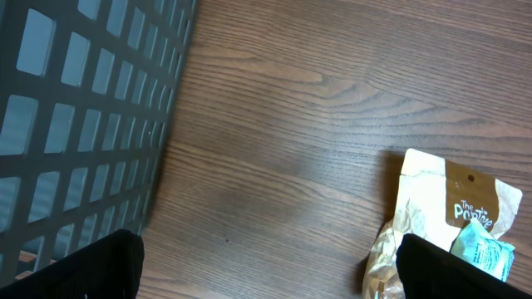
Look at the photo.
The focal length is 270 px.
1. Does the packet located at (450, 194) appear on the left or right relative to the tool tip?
Right
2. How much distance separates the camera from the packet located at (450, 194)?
25.6 cm
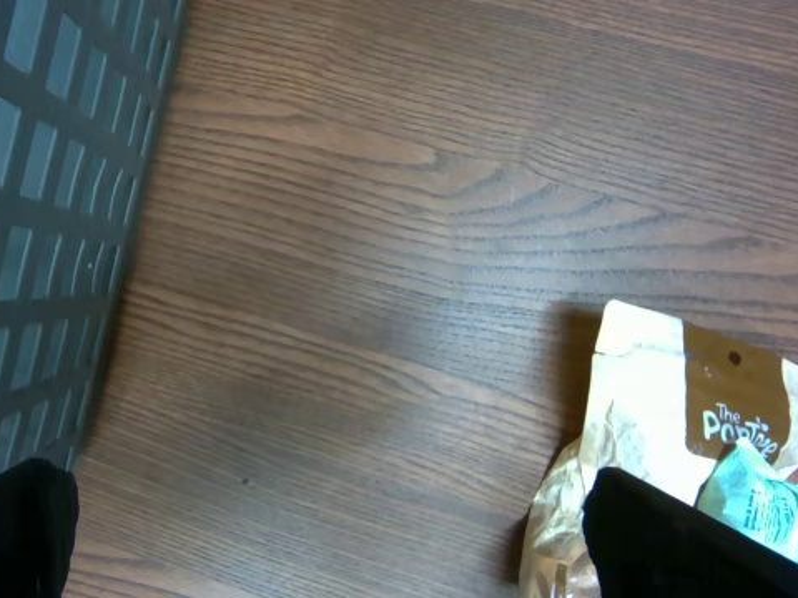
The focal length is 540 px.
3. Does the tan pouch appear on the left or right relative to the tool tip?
Right
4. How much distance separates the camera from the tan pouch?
25.6 cm
